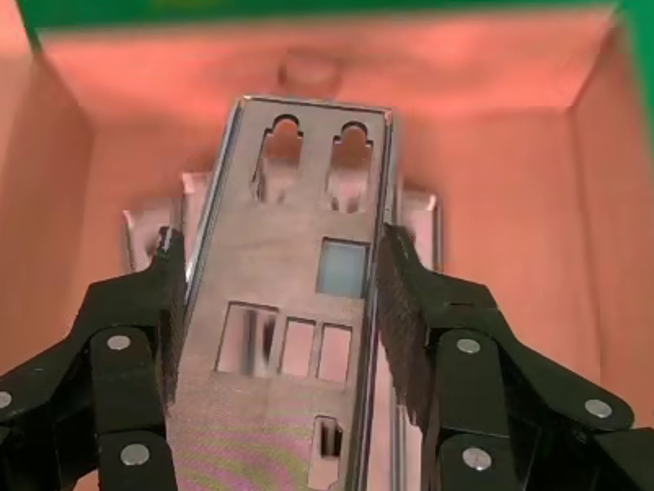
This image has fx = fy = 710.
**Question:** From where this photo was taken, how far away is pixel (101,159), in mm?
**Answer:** Depth: 284 millimeters.

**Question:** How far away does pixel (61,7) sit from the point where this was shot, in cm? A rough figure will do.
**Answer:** I'd say 32 centimeters.

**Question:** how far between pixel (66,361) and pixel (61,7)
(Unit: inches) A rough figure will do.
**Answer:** 10 inches or so.

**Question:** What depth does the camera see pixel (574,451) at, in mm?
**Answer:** Around 111 millimeters.

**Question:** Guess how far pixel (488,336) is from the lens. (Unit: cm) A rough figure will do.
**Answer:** Looks like 13 centimeters.

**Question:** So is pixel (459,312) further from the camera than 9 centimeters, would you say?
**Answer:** Yes.

